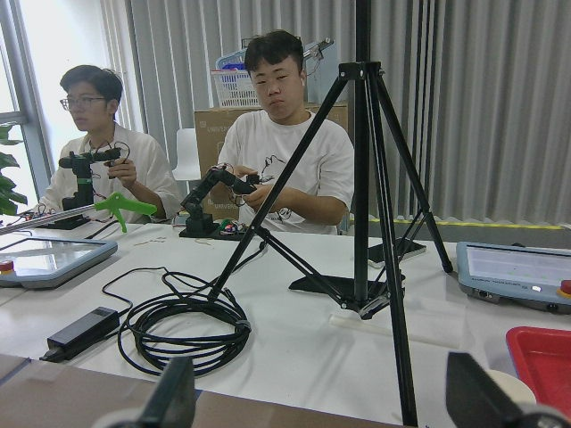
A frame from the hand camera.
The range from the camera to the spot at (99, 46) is 11.4 feet.
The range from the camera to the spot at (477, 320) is 2.3 feet.
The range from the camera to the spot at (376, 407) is 1.7 feet.
